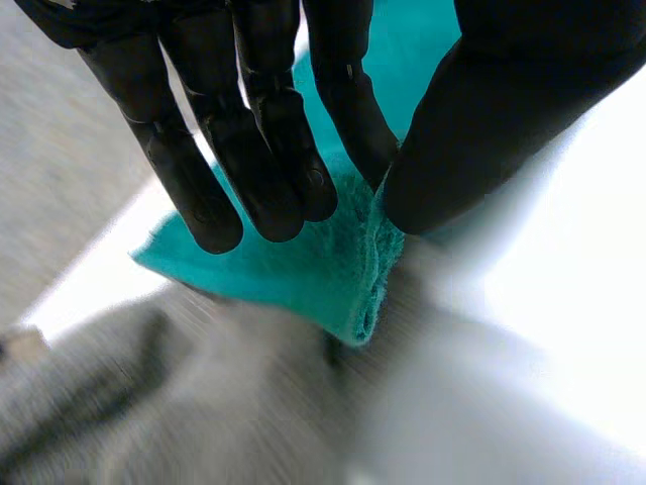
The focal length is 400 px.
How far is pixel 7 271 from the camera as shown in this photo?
0.54 meters

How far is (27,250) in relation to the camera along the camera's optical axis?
1.796 feet

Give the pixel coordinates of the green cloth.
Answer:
(303, 284)

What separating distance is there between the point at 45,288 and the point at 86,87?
11.52 inches

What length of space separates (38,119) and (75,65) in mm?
90

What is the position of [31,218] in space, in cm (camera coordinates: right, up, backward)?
(-40.5, 3.8, -54.4)

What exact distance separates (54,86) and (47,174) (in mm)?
119

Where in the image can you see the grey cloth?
[181,404]

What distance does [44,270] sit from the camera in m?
0.56

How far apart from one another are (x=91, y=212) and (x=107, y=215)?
0.02m

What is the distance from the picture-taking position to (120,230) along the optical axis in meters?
0.56

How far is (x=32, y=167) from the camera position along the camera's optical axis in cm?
53.3

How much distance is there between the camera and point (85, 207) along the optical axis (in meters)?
0.58

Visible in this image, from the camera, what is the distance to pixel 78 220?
58.1 centimetres

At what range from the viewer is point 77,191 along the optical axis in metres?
0.57

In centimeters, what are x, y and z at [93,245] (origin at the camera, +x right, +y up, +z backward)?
(-34.2, 0.1, -58.4)
